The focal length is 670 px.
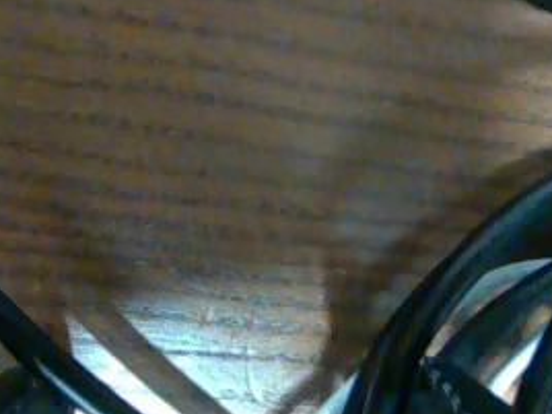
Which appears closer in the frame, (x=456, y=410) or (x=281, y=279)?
(x=456, y=410)

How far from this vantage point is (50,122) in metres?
0.085

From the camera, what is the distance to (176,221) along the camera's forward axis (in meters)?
0.094

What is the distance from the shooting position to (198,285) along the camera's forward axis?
0.322 feet

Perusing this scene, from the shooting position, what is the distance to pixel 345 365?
10.9 centimetres

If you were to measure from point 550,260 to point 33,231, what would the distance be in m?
0.075

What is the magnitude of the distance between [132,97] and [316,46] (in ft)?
0.085

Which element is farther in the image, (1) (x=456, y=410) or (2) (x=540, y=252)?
(2) (x=540, y=252)

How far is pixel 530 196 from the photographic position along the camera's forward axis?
100 millimetres

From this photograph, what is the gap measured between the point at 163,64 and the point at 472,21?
4.4 cm

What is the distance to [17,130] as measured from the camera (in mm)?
84

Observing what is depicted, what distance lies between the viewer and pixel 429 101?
0.098 m

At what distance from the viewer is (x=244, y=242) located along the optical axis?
0.321 feet

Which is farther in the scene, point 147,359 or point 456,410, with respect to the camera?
point 147,359

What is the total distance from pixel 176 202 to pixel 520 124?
53 mm

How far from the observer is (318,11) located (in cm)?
9.0

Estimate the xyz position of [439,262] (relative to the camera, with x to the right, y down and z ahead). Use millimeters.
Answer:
(23, 8, 100)

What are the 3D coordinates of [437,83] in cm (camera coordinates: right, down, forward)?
(2.3, -1.8, 9.8)

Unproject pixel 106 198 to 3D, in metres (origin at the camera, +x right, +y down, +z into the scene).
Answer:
(-0.023, -0.001, 0.090)

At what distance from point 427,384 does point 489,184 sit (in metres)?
0.036

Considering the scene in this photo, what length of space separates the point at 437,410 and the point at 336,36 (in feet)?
0.162
